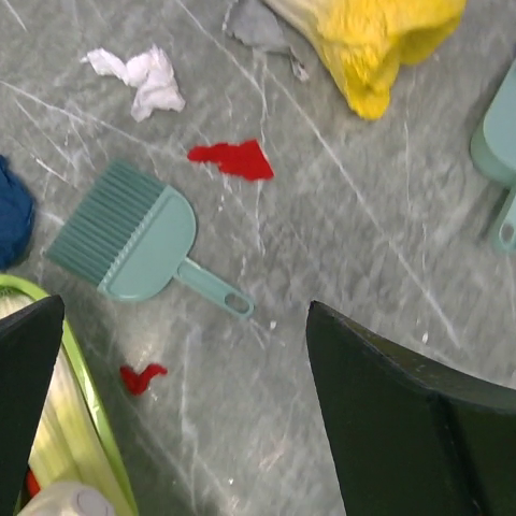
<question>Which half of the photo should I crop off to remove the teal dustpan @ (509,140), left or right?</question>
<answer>right</answer>
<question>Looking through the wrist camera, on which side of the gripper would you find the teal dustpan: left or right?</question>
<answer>right</answer>
